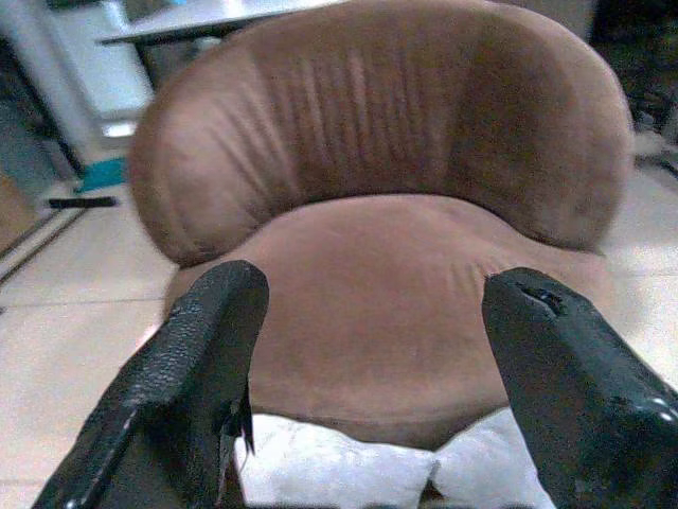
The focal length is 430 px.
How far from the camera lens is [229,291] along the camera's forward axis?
8.2cm

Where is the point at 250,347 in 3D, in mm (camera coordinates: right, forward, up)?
(-20, 92, -20)

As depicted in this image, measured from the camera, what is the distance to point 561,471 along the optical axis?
2.79 inches

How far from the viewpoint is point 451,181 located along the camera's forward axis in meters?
0.896

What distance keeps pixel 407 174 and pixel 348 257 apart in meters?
0.274

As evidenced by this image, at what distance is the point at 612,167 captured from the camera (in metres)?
0.644

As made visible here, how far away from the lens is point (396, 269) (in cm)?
70.4

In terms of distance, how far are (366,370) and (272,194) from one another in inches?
18.53

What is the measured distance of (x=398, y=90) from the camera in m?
0.857

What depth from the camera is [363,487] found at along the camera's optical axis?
20.05 inches

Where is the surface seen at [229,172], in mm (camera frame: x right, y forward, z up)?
(-223, 844, 160)

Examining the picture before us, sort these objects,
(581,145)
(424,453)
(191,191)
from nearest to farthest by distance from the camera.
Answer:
(424,453) → (581,145) → (191,191)

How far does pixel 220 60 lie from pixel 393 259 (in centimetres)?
53.0

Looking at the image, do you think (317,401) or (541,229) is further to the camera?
(541,229)

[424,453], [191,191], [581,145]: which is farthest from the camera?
[191,191]

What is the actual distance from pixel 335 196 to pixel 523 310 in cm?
89.5

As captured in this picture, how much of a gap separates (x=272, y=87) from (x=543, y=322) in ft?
2.920

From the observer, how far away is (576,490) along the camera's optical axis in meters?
0.067

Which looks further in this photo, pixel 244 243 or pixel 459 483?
pixel 244 243

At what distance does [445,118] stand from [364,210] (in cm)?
23.9

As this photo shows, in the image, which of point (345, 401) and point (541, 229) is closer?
point (345, 401)

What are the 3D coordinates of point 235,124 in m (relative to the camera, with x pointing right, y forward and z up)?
(-0.212, 0.849, 0.255)

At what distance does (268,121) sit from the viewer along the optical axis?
34.53 inches
